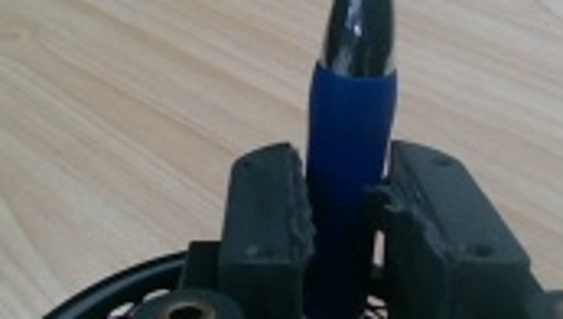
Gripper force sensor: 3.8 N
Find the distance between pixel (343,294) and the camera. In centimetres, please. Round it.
around 10 cm
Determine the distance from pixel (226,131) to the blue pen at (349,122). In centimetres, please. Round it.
around 19 cm
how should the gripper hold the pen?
Close the jaws gently and evenly around the barrel so it doesn't slip or twist.
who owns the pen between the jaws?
Can't tell from the photo, nothing visible shows who owns it.
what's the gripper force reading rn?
3.8 N
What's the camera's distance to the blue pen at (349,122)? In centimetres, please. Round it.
around 9 cm
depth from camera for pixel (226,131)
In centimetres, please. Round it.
around 28 cm
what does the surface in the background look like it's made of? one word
Wood
